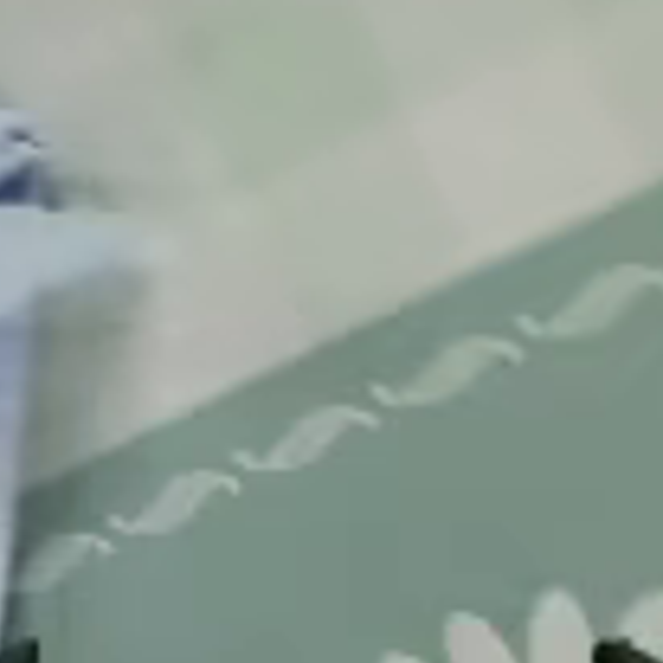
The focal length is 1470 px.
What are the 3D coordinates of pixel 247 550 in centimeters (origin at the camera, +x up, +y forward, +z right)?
(-5.4, 35.9, -2.0)

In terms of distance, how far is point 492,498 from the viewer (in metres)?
0.35

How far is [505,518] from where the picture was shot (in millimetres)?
348

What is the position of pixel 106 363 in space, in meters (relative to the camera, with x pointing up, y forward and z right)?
(-0.008, 0.360, -0.055)

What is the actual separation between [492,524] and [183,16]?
13.9 centimetres

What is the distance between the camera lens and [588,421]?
0.34 meters

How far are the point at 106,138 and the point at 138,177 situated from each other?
0.039 feet

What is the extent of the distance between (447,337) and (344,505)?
0.156 feet

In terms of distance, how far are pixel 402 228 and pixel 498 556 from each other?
0.266 feet

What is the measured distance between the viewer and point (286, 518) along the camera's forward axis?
356 millimetres

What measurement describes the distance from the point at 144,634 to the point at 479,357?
0.11 meters

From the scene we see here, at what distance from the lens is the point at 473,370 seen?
0.34 metres

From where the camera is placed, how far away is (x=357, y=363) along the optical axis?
1.144ft

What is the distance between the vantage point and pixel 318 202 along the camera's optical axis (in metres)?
0.34

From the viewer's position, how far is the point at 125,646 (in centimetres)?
36.9

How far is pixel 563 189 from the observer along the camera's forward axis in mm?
336

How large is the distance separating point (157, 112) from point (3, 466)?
9.7cm

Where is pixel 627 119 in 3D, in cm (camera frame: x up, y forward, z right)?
(4.7, 33.1, 6.6)
